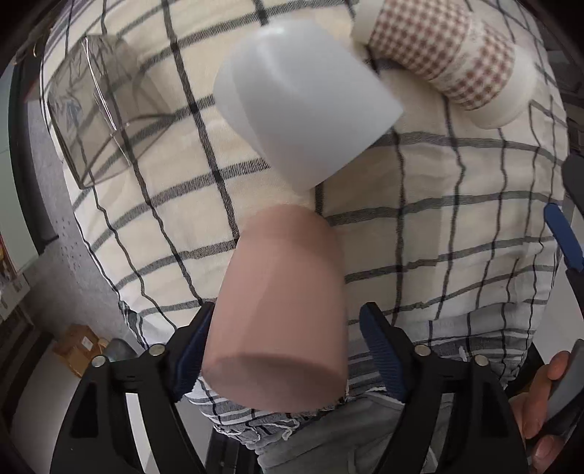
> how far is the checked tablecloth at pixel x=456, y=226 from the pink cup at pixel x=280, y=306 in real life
My estimate is 15.9 centimetres.
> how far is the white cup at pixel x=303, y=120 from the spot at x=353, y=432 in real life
My estimate is 35.9 centimetres.
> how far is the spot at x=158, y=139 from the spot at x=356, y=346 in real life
My estimate is 26.5 centimetres.
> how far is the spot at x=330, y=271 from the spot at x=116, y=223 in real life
My estimate is 18.5 centimetres.
